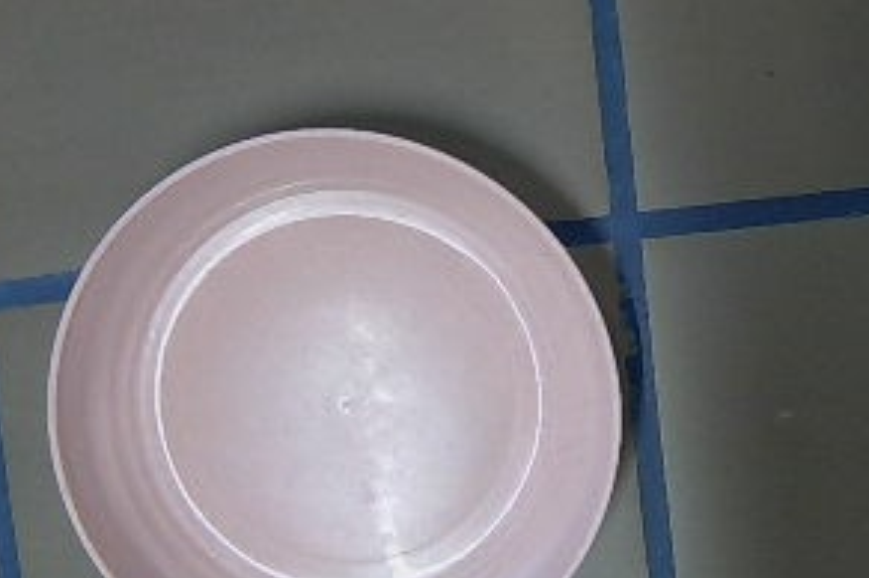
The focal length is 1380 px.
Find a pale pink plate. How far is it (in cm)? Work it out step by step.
Position in the image: (337, 409)
Edge pixels: (80, 540), (588, 286)
Apparent size = √((588 − 80)² + (540 − 286)²) = 568 px
Physical size ≈ 20.1 cm
Distance from the camera = focal length × physical size ÷ apparent size = 1380 × 20.1 ÷ 568 = 48.8 cm
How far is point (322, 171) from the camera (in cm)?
48.9
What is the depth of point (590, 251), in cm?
50.2
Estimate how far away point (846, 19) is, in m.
0.49
